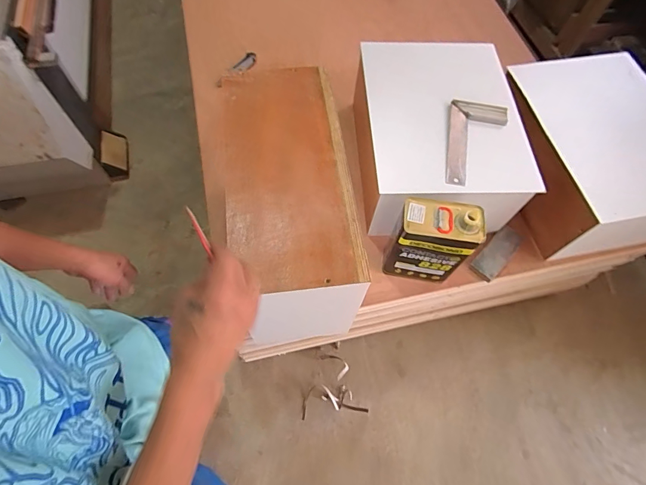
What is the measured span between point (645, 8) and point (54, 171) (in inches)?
90.69

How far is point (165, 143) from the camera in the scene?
65.01 inches

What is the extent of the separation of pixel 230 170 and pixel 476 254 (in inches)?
26.31

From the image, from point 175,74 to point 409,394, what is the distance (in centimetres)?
177.6

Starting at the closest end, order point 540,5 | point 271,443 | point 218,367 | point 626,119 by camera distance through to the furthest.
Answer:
point 218,367 < point 626,119 < point 271,443 < point 540,5

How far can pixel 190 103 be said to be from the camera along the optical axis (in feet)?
5.773

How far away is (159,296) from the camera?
1359mm

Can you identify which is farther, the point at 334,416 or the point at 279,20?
the point at 279,20

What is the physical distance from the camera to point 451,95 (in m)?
0.945

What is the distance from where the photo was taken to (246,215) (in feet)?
2.109

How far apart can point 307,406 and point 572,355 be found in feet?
3.094

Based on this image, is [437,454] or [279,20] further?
[279,20]

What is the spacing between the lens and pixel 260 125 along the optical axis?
2.368 ft

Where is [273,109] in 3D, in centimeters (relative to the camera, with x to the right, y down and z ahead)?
(-9.6, -25.9, 73.2)

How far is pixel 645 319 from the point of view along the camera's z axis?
4.494ft

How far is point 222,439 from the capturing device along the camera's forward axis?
1172 mm

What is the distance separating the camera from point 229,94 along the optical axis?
74.5cm

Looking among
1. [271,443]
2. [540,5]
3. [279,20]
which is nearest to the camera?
[271,443]

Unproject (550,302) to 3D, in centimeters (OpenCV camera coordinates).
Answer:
(82.4, 21.8, 136.9)

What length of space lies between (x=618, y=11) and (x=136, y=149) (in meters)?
2.036

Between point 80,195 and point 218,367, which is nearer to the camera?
point 218,367

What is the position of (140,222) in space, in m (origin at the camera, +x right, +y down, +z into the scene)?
(-0.729, -0.080, 1.504)

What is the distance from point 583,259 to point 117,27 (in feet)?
7.644
